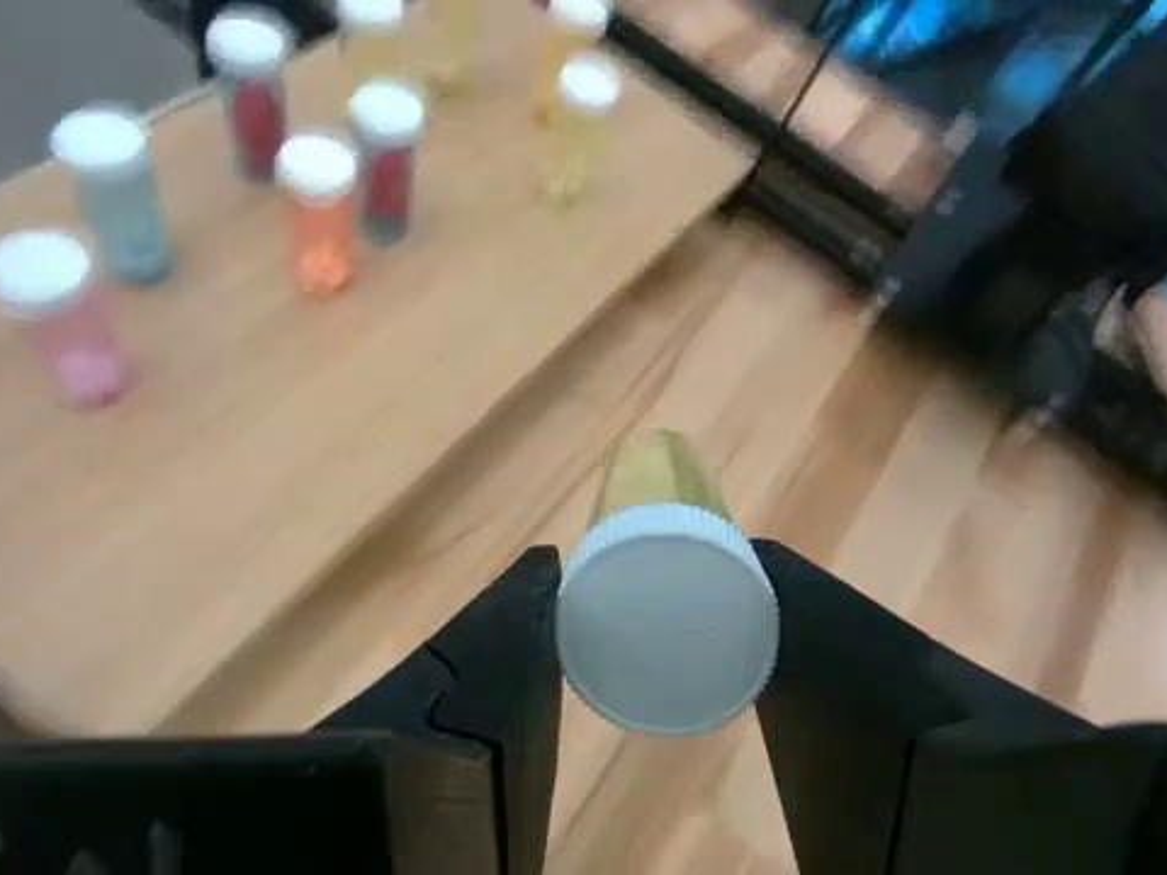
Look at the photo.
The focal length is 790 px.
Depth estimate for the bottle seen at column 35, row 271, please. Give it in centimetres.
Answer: I'd estimate 22.1 centimetres.
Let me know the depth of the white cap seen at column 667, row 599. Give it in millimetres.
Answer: Depth: 88 millimetres.
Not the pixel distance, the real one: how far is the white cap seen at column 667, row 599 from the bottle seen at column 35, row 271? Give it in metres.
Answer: roughly 0.221 metres
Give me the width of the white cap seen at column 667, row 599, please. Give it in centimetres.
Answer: That'd be about 2.4 centimetres.
